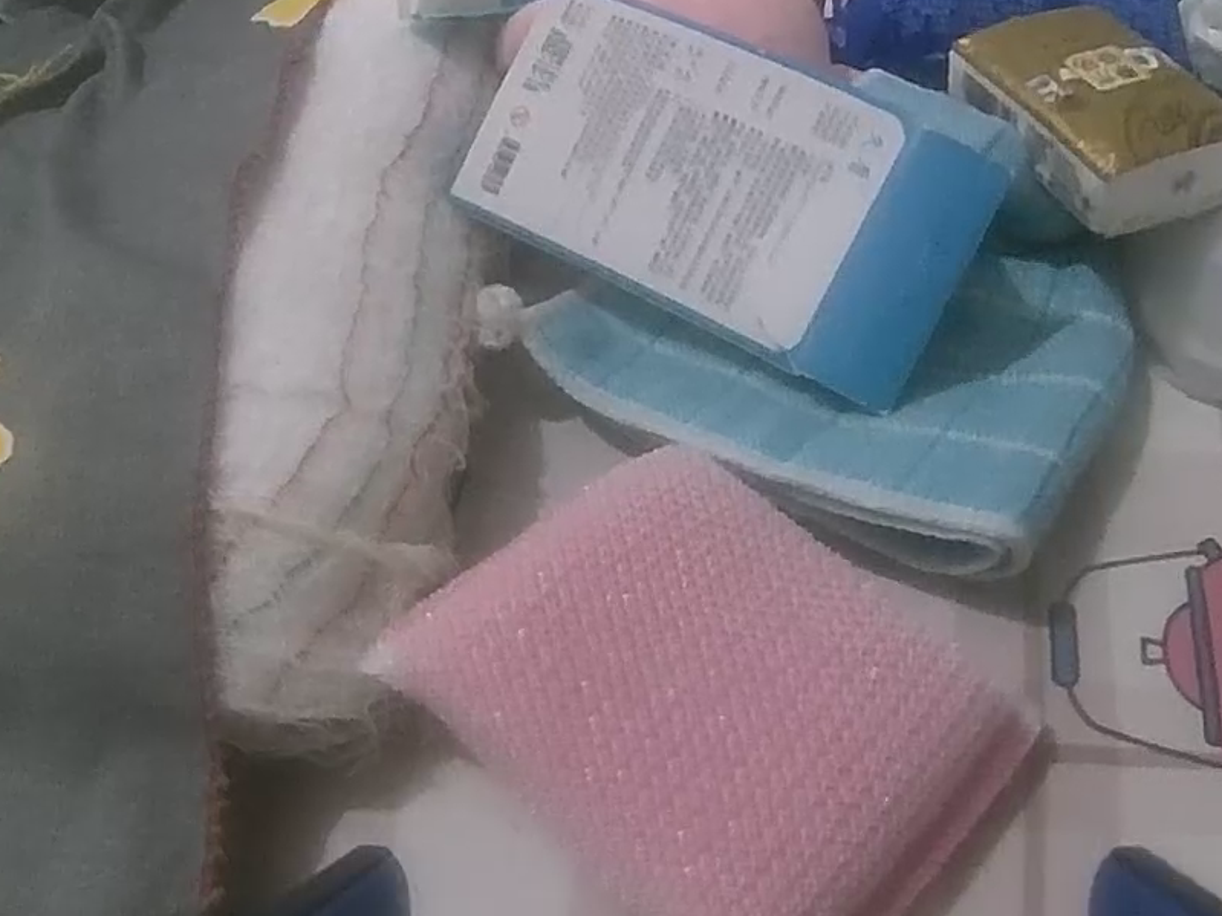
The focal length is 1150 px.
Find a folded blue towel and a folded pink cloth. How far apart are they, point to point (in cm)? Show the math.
Folded blue towel: pixel (953, 456), depth: about 26.2 cm
Folded pink cloth: pixel (722, 713), depth: about 21.9 cm
Gap in the image plane: about 7.6 cm
Depth gap = 26.2 - 21.9 = 4.3 cm
Total distance = sqrt(gap in the image plane^2 + depth gap^2) = sqrt(7.6^2 + 4.3^2) = 8.7 cm
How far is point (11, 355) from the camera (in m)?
0.236
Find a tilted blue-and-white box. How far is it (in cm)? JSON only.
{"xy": [722, 196], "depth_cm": 27.5}
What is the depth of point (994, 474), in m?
0.258
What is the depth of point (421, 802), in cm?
23.8
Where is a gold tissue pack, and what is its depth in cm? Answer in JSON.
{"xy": [1106, 116], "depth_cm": 26.7}
